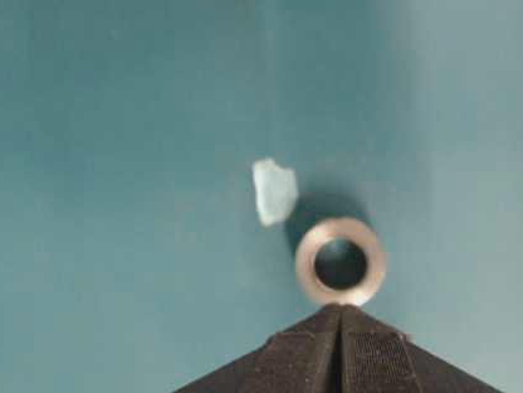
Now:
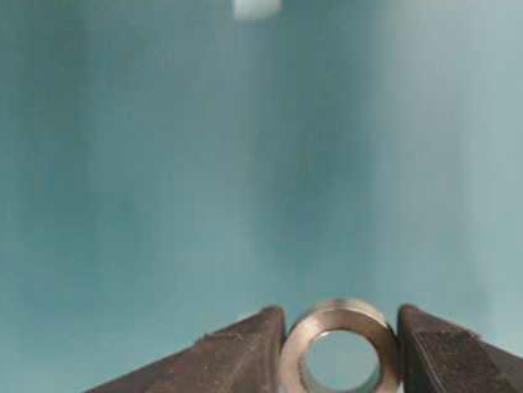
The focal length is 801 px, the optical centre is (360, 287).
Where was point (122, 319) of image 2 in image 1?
[159, 168]
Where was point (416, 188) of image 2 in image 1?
[421, 38]
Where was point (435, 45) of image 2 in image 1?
out of view
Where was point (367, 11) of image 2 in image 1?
out of view
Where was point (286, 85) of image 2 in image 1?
out of view
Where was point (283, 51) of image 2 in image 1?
out of view
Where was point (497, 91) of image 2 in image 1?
out of view
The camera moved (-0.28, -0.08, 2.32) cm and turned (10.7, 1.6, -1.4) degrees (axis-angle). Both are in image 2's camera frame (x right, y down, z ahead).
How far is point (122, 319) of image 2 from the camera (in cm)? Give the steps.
Same point in image 1: (159, 168)
Lens distortion: small
With the camera's turn undone = (159, 168) rotated by (-10.7, -1.6, 1.4) degrees = (138, 313)
Shift in x = 138 - 122 = 16 px
Pixels from centre = 138 - 360 = -222 px
Depth = (focal length · move right - pixels from centre · move ahead) / shift = (801 · (-0.28) - (-222) · 2.32) / 16 = (-224.28 - (-515.04)) / 16 = 290.76 / 16 = 18.2 cm
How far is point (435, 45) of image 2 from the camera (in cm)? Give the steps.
Same point in image 1: out of view, so can't triangulate
Estimated depth ≈ 19.4 cm
